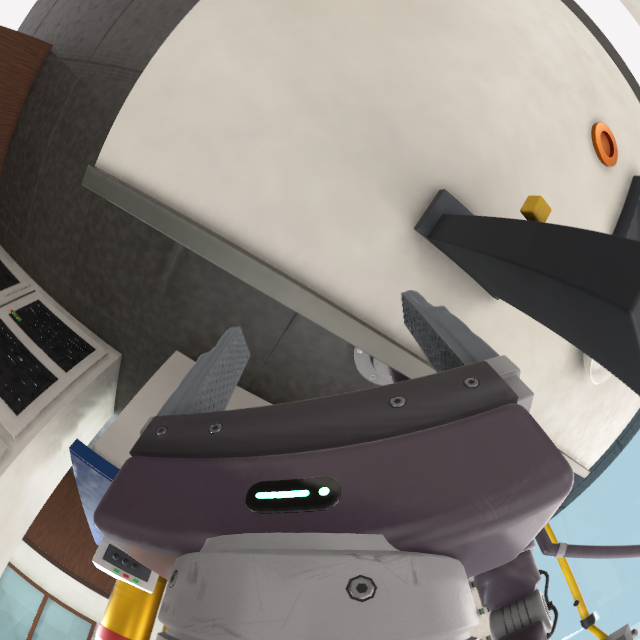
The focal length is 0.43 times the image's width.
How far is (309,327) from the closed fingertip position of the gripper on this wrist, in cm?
100.5

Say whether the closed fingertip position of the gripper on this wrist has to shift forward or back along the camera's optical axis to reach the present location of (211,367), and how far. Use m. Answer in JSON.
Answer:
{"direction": "back", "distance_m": 0.051}

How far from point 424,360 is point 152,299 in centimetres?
123.8

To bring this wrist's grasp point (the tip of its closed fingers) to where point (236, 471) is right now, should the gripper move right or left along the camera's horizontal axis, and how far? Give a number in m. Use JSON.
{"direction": "left", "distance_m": 0.020}

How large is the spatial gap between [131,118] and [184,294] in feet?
3.224

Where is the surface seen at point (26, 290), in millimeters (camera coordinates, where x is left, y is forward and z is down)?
(1812, 1002, -182)

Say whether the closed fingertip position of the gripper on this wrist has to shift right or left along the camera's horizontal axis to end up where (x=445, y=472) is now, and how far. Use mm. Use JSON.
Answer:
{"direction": "right", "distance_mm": 22}

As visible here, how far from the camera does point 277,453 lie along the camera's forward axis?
0.194ft

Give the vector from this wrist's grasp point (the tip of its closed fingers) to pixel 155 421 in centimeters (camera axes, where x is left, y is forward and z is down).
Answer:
(5.7, -10.8, 3.1)

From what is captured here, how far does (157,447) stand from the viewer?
2.56 inches

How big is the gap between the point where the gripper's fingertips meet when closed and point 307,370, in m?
1.109

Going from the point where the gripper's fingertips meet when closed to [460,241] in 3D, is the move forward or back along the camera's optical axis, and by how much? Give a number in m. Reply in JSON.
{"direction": "forward", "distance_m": 0.025}

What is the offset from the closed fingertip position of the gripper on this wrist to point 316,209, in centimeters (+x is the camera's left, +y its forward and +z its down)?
(0.5, 10.4, -12.6)

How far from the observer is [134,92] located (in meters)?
0.220

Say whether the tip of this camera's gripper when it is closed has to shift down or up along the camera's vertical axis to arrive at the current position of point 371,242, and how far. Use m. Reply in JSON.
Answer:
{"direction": "up", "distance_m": 0.092}

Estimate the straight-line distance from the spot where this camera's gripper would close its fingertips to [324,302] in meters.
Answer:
0.130

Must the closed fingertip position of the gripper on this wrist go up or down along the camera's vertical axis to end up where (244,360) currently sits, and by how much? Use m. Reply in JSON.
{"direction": "down", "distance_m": 0.024}

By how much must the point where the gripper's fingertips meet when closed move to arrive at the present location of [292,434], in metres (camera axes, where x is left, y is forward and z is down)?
(0.008, -0.122, 0.024)

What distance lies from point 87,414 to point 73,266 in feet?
2.651

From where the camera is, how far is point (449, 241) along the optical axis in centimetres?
22.9
